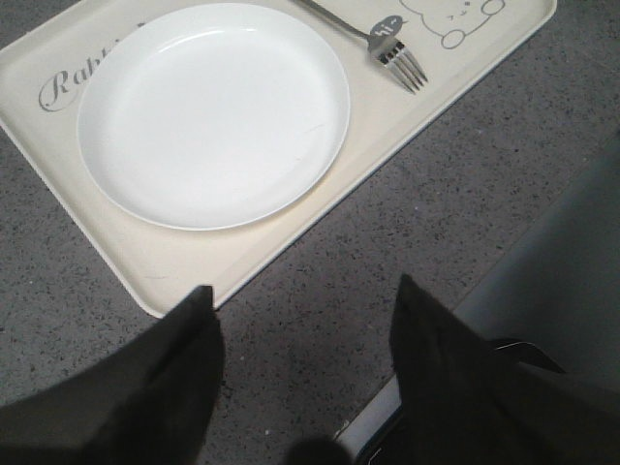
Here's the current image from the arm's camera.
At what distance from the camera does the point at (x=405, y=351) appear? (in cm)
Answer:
Roughly 10.7 centimeters.
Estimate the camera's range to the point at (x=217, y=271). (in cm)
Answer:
Estimated at 29.3 centimeters.
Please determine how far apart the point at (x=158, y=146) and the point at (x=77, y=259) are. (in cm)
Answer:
About 9.0 centimeters.
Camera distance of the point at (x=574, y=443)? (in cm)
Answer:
6.1 centimeters.
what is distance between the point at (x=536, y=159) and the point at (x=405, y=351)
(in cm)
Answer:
Looks like 25.4 centimeters.
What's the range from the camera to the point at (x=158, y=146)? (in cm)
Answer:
It's 33.0 centimeters away.
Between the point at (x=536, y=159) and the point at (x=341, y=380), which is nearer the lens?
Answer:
The point at (x=341, y=380) is closer to the camera.
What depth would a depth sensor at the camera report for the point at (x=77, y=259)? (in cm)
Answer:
Maybe 30.2 centimeters.
